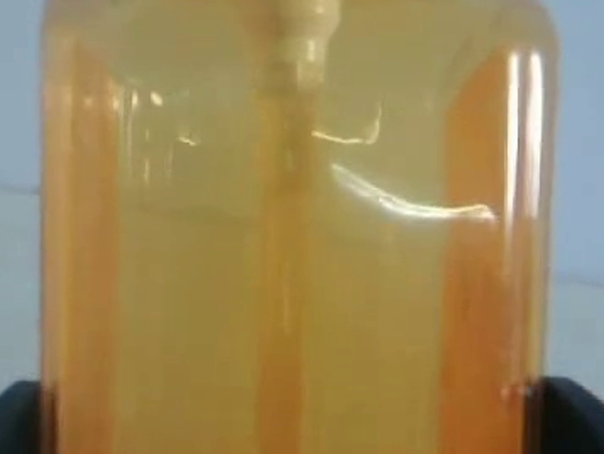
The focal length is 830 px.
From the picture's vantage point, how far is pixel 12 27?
373 mm

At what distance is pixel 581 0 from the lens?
1.099ft

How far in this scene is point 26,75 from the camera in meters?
0.386

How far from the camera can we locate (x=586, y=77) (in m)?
0.354

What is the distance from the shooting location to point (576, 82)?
356 mm
